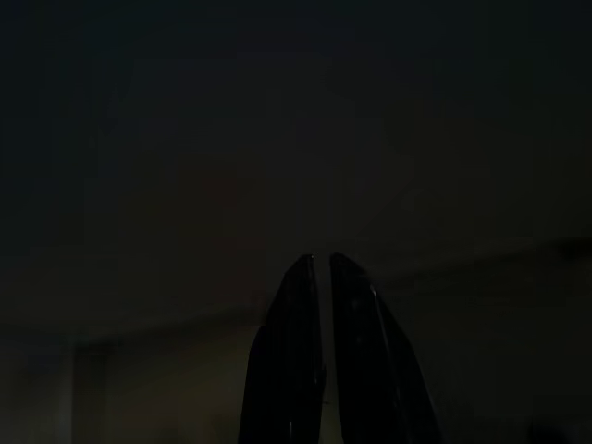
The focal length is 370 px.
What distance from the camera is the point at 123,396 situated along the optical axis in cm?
74.0

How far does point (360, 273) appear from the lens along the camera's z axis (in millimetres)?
94

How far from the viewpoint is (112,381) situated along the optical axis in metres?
0.75

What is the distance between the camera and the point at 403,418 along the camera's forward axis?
6.4 cm

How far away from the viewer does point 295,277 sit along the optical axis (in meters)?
0.10

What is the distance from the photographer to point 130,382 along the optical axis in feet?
2.46
